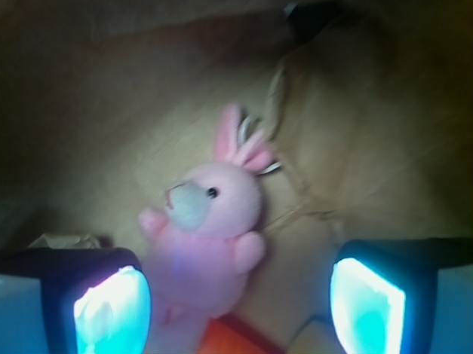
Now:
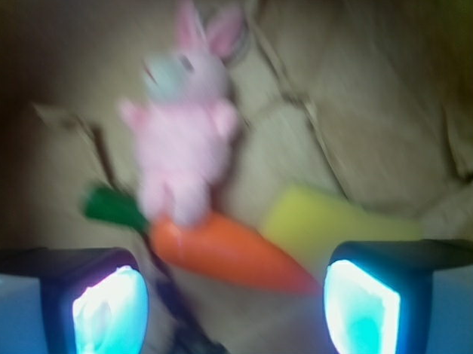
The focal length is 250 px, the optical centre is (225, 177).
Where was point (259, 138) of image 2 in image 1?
[279, 253]
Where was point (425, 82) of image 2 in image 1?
[458, 189]
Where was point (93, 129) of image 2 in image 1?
[103, 240]
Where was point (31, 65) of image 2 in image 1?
[35, 174]
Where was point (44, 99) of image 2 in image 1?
[50, 206]
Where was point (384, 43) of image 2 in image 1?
[413, 147]
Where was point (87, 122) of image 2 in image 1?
[96, 235]
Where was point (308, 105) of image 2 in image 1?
[332, 219]
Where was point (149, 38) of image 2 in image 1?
[159, 144]
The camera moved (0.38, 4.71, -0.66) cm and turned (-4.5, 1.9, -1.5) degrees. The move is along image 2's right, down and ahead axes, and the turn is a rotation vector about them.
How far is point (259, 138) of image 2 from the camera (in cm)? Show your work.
In image 1: (279, 253)
Lens distortion: small
Corrected for the turn = (279, 253) rotated by (4.5, -1.9, 1.5) degrees = (268, 233)
Shift in y = 233 - 138 = 95 px
Pixels from centre = 233 - 177 = 56 px
Depth = (focal length × move down - pixels from centre × move ahead) / shift = (250 × 4.71 - 56 × (-0.66)) / 95 = (1177.5 - (-36.96)) / 95 = 1214.46 / 95 = 12.8 cm
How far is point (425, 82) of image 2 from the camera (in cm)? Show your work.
In image 1: (458, 189)
Lens distortion: too large to triangulate
Estimated depth ≈ 11.4 cm
